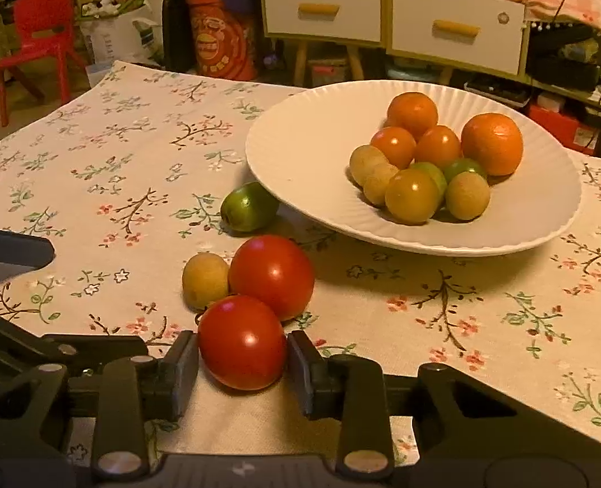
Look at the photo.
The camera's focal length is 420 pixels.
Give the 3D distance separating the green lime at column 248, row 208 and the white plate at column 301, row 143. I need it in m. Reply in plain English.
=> The segment joining the green lime at column 248, row 208 and the white plate at column 301, row 143 has a length of 0.070 metres.
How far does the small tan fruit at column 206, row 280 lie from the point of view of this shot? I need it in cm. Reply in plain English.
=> The distance from the camera to the small tan fruit at column 206, row 280 is 18.8 centimetres.
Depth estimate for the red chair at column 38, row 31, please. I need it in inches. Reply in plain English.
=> From the viewpoint of this photo, the red chair at column 38, row 31 is 51.5 inches away.
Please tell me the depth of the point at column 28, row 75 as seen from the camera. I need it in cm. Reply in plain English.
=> The distance between the lens and the point at column 28, row 75 is 153.9 centimetres.
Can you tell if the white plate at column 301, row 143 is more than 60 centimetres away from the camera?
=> No
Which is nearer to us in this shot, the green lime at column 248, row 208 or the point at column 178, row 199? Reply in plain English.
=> Weighing the green lime at column 248, row 208 against the point at column 178, row 199 for camera distance, the nearer is the green lime at column 248, row 208.
